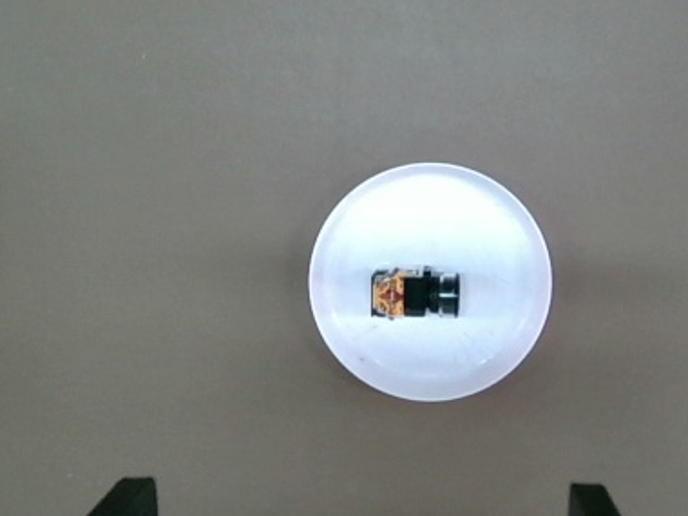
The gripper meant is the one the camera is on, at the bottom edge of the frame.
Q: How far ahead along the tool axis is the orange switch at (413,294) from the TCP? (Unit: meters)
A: 0.36 meters
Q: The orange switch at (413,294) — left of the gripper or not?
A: No
